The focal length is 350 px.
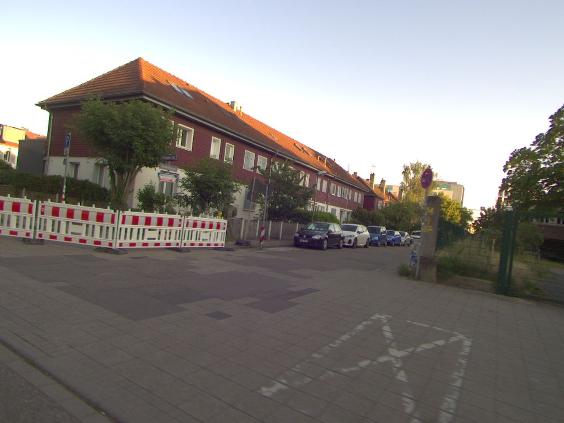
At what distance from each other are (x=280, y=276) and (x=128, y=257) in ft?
12.7

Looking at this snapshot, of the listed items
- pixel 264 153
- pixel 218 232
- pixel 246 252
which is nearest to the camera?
pixel 218 232

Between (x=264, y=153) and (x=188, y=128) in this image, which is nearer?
(x=188, y=128)

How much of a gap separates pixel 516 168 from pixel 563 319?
30923 mm

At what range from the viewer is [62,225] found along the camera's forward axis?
38.6 feet

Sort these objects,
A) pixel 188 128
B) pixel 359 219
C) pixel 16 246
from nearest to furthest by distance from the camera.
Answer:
pixel 16 246
pixel 188 128
pixel 359 219

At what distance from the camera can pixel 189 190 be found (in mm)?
16008

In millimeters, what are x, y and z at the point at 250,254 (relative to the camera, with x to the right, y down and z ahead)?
(-1165, 1522, 12727)

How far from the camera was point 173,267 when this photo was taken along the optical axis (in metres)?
8.21

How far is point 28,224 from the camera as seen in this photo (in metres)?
12.7

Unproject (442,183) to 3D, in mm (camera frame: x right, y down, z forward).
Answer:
(27582, -4578, 59686)

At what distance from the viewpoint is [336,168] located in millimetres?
41755

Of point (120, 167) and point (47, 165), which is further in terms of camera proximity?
point (47, 165)

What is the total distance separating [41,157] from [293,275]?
808 inches

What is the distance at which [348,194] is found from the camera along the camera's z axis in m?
40.5

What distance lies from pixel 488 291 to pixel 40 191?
19887mm

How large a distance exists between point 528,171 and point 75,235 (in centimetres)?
3697

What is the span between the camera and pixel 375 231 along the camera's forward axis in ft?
101

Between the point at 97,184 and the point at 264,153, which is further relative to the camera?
the point at 264,153

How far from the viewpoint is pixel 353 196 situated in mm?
41776

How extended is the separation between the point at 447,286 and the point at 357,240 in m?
13.2

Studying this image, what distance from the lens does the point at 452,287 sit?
9.57 m

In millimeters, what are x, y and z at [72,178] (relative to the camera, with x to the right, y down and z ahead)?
(-9747, -1457, 16286)
